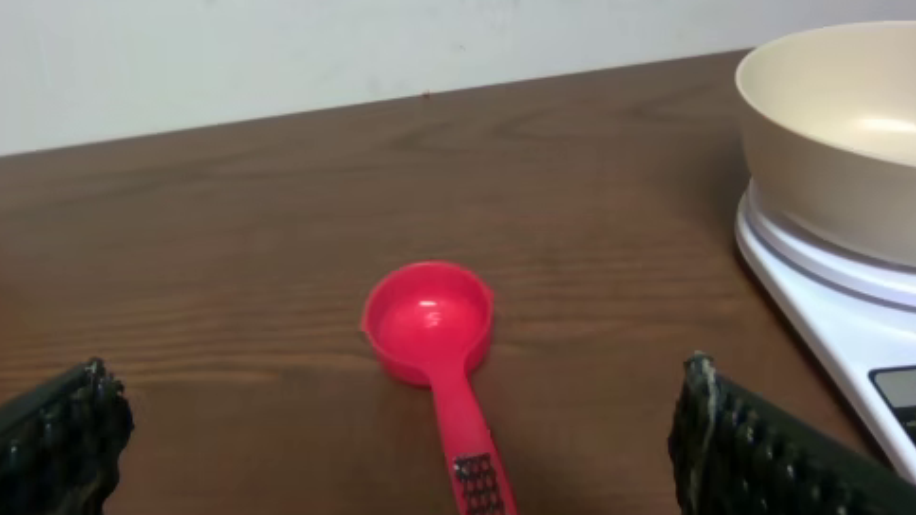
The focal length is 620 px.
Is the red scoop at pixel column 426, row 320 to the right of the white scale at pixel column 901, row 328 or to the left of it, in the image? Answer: Left.
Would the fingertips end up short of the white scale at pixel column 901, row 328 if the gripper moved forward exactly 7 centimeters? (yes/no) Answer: Yes.
